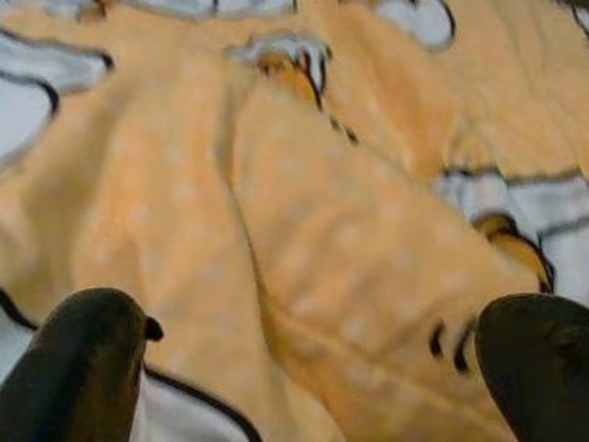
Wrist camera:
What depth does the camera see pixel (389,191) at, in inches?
roughly 13in
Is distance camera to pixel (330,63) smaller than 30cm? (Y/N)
N
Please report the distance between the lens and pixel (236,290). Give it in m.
roughly 0.28m
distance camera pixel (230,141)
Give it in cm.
roughly 33cm
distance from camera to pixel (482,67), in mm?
roughly 514mm
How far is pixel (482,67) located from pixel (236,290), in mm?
roughly 333mm
